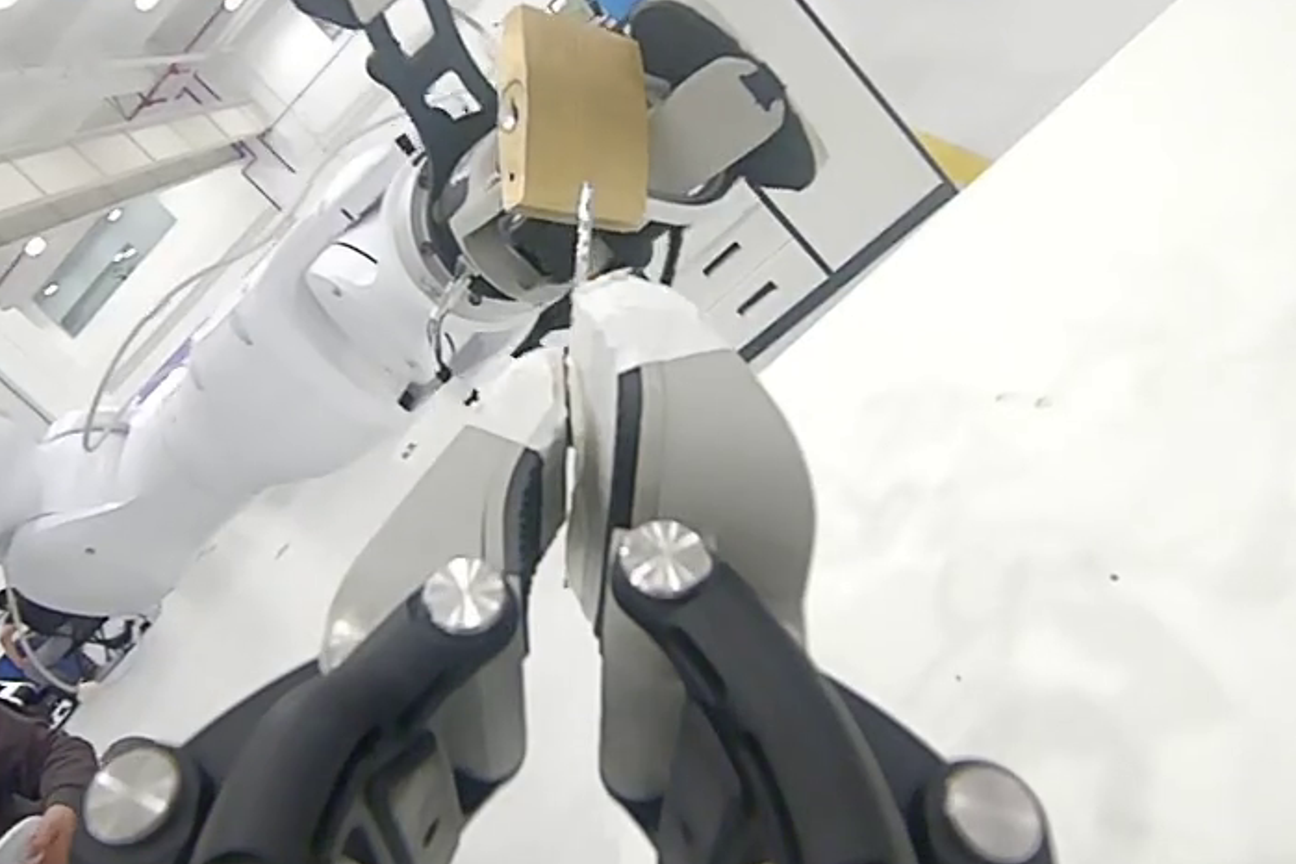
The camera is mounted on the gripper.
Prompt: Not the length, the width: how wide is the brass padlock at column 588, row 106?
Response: about 0.043 m

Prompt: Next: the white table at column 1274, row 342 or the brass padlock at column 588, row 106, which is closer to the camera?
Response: the brass padlock

